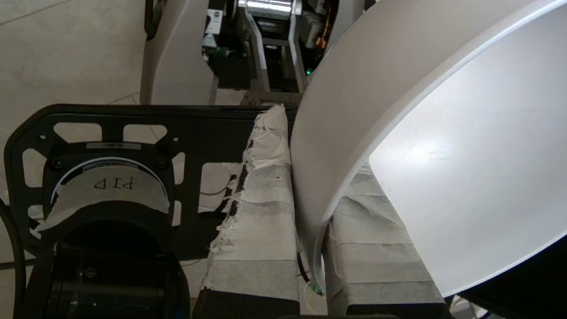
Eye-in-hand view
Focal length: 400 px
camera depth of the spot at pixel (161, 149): 337 mm
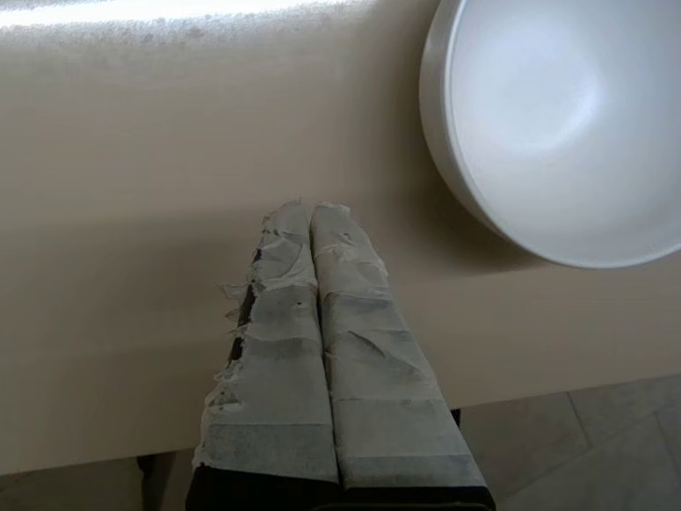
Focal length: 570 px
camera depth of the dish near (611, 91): 223 mm
